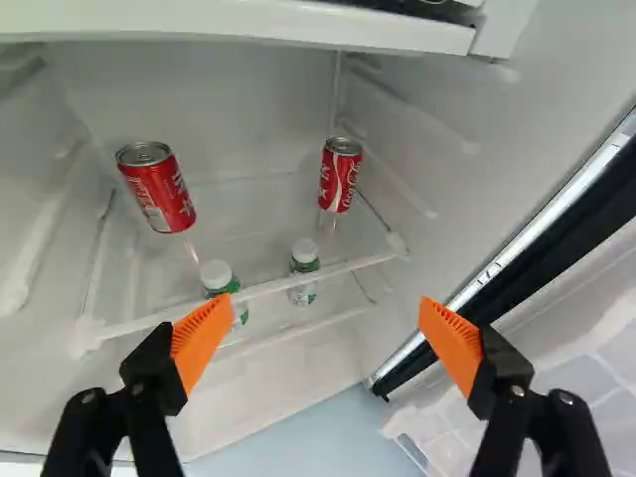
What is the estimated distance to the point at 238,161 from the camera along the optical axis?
411 millimetres

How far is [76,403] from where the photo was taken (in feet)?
0.305

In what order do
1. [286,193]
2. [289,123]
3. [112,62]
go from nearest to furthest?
[112,62], [289,123], [286,193]

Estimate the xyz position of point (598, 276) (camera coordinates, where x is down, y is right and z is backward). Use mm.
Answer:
(20, 194, -164)

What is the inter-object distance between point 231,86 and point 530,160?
37.4 cm

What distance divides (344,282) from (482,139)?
14.07 inches

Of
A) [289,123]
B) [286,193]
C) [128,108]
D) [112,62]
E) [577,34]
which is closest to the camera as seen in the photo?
[577,34]

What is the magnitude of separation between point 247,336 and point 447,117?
0.451m

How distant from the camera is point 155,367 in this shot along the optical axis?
0.329 ft

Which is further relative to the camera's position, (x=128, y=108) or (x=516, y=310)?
(x=128, y=108)

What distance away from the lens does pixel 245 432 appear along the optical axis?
0.471 metres

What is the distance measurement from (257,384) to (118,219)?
0.416 m

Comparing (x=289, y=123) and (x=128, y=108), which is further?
(x=289, y=123)

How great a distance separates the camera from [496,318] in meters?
0.259

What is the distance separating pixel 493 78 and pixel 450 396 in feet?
1.093

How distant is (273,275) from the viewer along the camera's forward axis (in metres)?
0.489

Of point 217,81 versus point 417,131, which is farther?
point 217,81

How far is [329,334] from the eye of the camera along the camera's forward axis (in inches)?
23.98

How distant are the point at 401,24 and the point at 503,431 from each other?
0.211m

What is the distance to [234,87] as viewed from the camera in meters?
0.340

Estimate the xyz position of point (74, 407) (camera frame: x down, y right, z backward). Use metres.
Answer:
(0.065, -0.103, -0.092)

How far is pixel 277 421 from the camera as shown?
0.497 metres

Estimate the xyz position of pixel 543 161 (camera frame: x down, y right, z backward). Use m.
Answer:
(-0.068, 0.169, -0.182)
